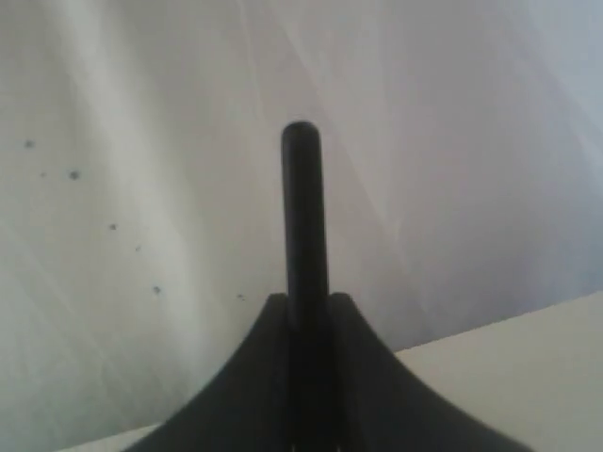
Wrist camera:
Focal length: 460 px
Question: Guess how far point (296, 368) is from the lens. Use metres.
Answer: Point (296, 368) sits about 0.100 m away.

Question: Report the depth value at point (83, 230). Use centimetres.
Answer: The depth is 64.2 cm.

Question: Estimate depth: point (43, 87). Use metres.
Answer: Depth: 0.569 m.

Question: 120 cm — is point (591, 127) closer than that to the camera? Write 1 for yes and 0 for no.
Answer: 1

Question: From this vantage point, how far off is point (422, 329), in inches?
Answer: I'd say 25.0 in.

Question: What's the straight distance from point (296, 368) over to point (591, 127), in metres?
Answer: The distance is about 0.554 m.

